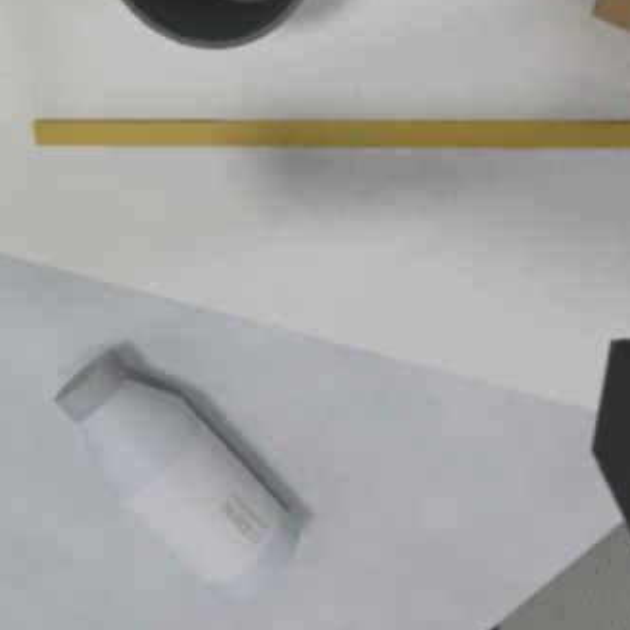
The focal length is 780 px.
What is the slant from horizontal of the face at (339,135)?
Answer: About 0°
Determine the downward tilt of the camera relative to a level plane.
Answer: About 63°
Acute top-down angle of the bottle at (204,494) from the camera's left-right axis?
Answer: About 53°
